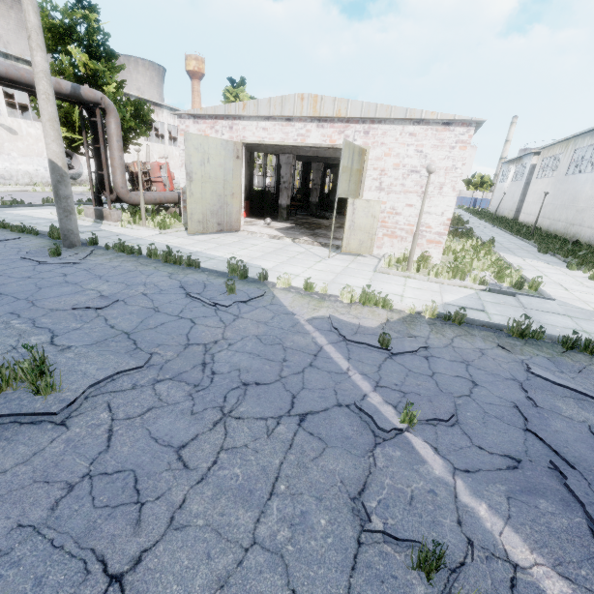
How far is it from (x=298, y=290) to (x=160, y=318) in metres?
3.43

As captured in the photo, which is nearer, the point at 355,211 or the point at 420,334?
the point at 420,334

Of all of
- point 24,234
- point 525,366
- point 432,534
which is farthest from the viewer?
point 24,234

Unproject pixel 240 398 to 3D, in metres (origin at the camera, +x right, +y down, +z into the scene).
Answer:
(-0.72, 1.29, 3.92)

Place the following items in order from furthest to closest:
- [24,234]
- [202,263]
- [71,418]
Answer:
[24,234] → [202,263] → [71,418]

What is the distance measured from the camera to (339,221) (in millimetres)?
22699

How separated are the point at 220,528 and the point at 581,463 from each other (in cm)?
382

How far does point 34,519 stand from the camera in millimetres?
2393

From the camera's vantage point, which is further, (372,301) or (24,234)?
(24,234)

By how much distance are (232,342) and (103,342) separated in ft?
6.56

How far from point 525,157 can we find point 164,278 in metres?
48.1

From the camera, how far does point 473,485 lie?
3.04 meters

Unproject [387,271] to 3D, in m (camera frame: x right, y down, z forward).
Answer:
(2.99, -0.84, 10.25)

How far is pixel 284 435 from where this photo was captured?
341 centimetres

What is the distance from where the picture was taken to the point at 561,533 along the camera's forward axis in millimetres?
2612

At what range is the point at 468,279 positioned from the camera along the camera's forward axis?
9969 millimetres

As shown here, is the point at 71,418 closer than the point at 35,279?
Yes

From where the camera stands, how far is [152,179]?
31669mm

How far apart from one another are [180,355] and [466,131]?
38.7ft

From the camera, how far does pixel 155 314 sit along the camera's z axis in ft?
19.4

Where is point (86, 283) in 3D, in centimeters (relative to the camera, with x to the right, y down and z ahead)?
(-485, -30, 711)

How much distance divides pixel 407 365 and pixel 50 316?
6246mm

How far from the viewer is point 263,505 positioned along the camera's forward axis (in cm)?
266
